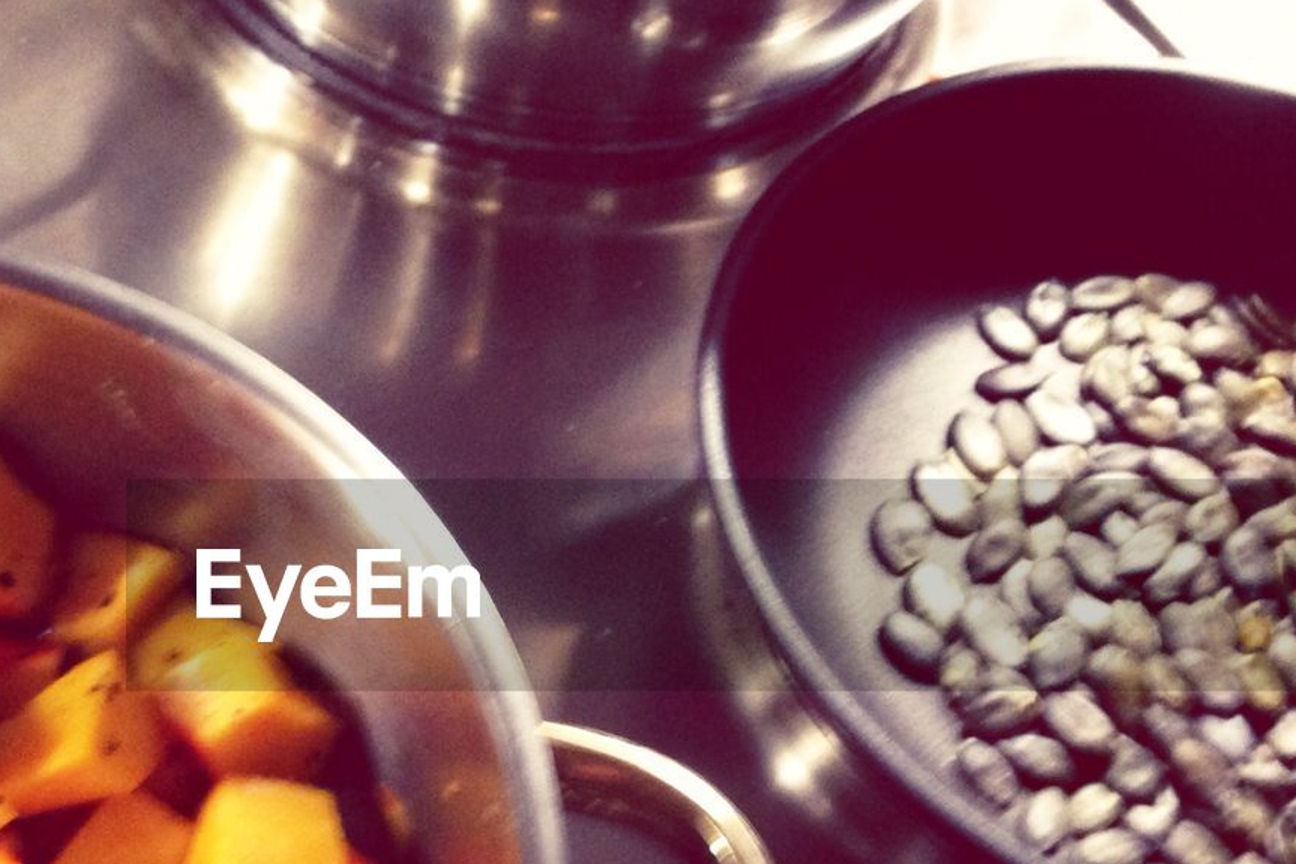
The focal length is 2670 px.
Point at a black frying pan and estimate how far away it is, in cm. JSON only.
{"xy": [909, 359], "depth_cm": 54.8}
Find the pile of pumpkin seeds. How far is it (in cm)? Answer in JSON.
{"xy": [1146, 596], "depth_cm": 51.7}
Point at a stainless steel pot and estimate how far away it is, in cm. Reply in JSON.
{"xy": [189, 419], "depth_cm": 42.1}
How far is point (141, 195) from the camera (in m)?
0.526
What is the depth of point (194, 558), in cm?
45.6
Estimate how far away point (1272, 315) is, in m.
0.554
